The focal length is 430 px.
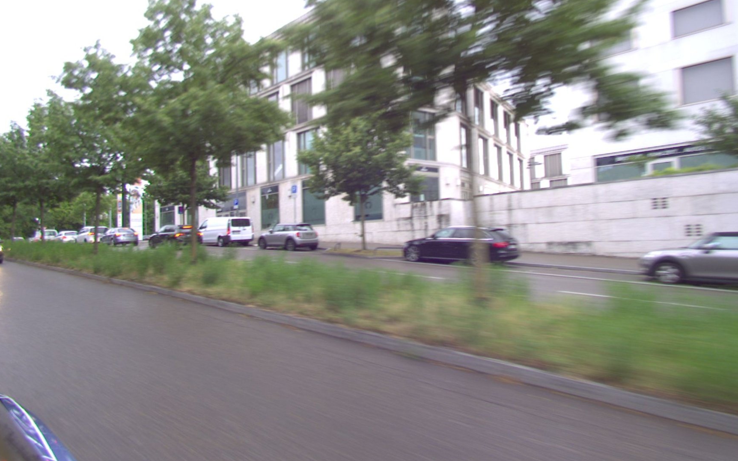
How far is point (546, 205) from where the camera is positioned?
20.4 m

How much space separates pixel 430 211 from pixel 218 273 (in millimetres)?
17402

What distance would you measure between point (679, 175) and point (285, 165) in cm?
2671

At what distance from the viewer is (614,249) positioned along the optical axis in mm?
18504

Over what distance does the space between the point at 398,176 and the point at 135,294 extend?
38.2 ft

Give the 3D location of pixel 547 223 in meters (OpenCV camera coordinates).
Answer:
(8.60, -0.32, 20.44)

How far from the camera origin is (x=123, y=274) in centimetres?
1179

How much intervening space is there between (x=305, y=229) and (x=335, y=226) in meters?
8.37

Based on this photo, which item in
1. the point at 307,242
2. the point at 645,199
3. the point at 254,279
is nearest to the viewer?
the point at 254,279

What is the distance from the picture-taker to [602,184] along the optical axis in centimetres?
1880

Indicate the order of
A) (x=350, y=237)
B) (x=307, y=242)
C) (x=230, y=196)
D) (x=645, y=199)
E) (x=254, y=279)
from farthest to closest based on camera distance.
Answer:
(x=230, y=196)
(x=350, y=237)
(x=307, y=242)
(x=645, y=199)
(x=254, y=279)

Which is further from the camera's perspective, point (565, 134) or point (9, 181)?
point (9, 181)

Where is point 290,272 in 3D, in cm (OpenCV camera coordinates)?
(-159, 82, 875)

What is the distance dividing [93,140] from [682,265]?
20339 millimetres

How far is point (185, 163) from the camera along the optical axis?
1284cm

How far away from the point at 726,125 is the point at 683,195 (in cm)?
290

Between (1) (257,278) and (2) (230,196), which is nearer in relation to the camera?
(1) (257,278)

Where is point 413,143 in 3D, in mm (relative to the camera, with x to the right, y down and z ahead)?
(1981, -3730, 18650)

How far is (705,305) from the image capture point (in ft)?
16.5

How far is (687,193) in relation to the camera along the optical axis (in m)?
16.7

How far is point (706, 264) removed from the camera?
34.9 feet

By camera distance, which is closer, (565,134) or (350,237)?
(565,134)

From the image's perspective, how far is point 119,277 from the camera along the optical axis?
37.8ft
